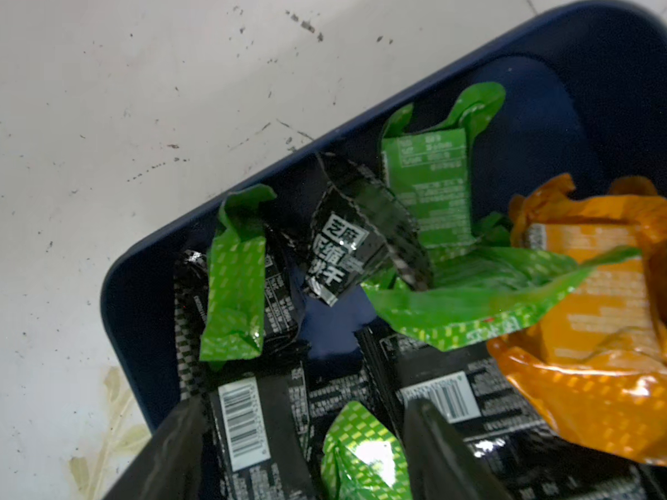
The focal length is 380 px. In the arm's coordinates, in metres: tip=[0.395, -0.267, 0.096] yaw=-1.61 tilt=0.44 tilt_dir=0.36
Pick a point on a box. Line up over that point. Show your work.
Box: at (634, 57)
Spot straight below the gripper: (335, 315)
Gap right in the picture ≈ 0.089 m
Gap up in the picture ≈ 0.090 m
Picture right, in the arm's axes = (cos(yaw), sin(yaw)) = (cos(-1.61), sin(-1.61)) = (-0.039, -0.999)
Picture up, in the arm's axes = (-sin(yaw), cos(yaw)) = (0.999, -0.039)
Move = gap right · picture right + gap up · picture up = 0.089 · (-0.039, -0.999) + 0.090 · (0.999, -0.039) = (0.086, -0.092) m
New position = tip + move = (0.395, -0.267) + (0.086, -0.092) = (0.481, -0.359) m
Length of the move = √(0.086² + (-0.092)²) = 0.126 m
Lined up already (within 0.02 m)? 0.126 ≥ 0.02, so no
